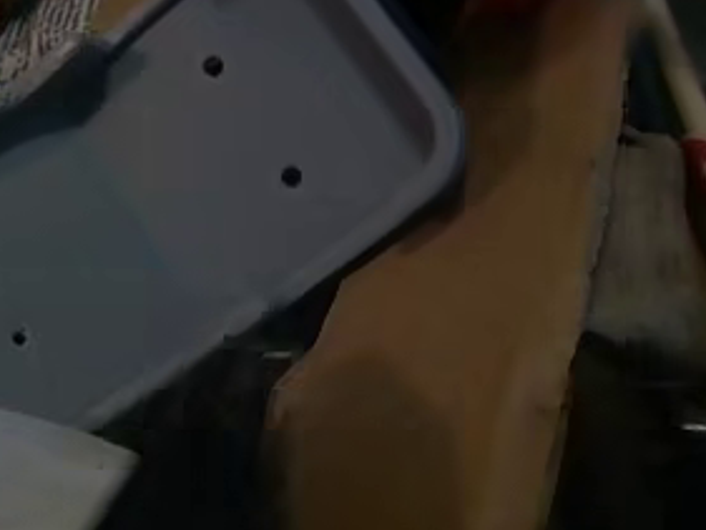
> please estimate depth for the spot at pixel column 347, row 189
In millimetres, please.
Close to 127 mm.
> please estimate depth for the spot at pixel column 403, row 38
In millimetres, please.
Close to 123 mm.
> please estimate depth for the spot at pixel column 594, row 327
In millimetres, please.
Close to 102 mm.
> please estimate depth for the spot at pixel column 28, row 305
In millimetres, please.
Close to 136 mm.
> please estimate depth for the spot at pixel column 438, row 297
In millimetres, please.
Close to 107 mm.
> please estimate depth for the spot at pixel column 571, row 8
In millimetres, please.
Close to 137 mm.
